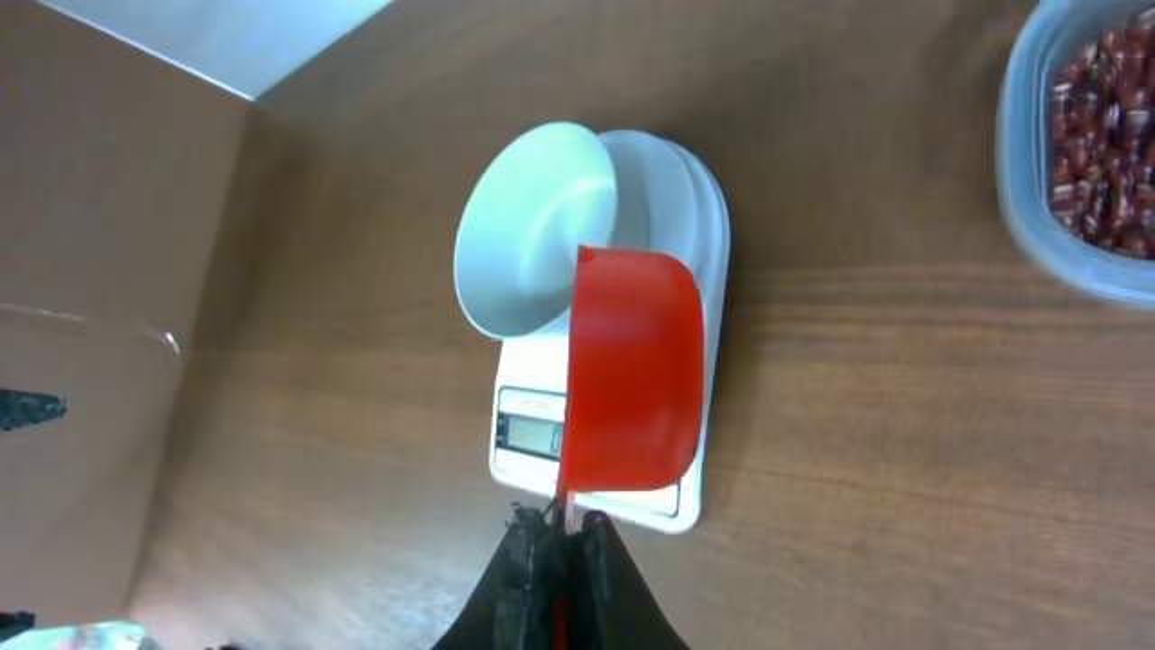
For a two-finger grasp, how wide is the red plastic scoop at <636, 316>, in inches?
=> 0.9 in
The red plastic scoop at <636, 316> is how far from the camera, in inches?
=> 3.9 in
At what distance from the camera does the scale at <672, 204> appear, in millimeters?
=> 312 mm
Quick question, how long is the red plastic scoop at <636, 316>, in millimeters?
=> 43 mm
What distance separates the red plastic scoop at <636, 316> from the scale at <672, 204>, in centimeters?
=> 22.7 cm
